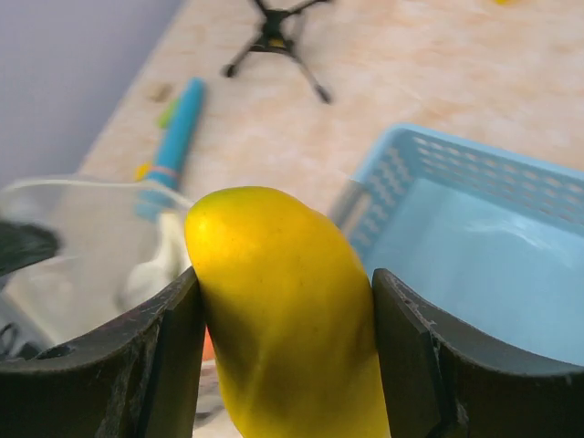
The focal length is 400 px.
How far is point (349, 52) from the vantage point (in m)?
0.51

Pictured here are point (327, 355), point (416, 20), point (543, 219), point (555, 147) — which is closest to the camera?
point (327, 355)

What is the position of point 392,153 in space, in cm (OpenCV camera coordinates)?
(8.9, -5.7, 34.5)

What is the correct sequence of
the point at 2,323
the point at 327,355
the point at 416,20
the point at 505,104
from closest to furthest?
1. the point at 327,355
2. the point at 505,104
3. the point at 416,20
4. the point at 2,323

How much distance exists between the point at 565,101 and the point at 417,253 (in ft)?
0.65

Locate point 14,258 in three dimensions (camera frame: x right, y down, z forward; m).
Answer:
(-0.173, 0.025, 0.250)

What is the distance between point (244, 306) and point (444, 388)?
6.2 cm

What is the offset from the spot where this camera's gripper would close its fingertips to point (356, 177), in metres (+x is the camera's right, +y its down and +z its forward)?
(0.053, -0.056, 0.184)

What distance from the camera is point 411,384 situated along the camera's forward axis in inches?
3.62

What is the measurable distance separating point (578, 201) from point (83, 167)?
2.344ft

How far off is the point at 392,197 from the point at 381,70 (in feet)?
0.61

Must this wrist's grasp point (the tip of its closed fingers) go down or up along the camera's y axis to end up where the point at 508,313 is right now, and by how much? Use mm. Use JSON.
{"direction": "down", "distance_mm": 55}

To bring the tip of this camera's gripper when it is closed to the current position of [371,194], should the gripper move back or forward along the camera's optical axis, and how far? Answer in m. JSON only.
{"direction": "forward", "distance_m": 0.198}

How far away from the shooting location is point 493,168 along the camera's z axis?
0.30 m

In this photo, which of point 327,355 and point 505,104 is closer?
point 327,355

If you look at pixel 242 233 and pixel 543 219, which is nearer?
pixel 242 233

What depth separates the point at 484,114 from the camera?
391 mm

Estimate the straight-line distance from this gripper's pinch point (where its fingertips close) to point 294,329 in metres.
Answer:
0.04

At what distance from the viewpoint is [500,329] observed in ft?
1.01

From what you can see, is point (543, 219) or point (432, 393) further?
point (543, 219)

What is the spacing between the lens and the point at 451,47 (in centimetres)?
44.1

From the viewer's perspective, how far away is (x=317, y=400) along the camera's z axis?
0.392ft

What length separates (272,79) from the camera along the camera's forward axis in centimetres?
55.9

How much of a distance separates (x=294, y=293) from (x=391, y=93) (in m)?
0.40

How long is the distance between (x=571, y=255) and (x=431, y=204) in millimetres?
123

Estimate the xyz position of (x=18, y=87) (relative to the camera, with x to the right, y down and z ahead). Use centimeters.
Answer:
(-44.5, -21.5, 65.2)

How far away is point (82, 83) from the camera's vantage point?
72.5cm
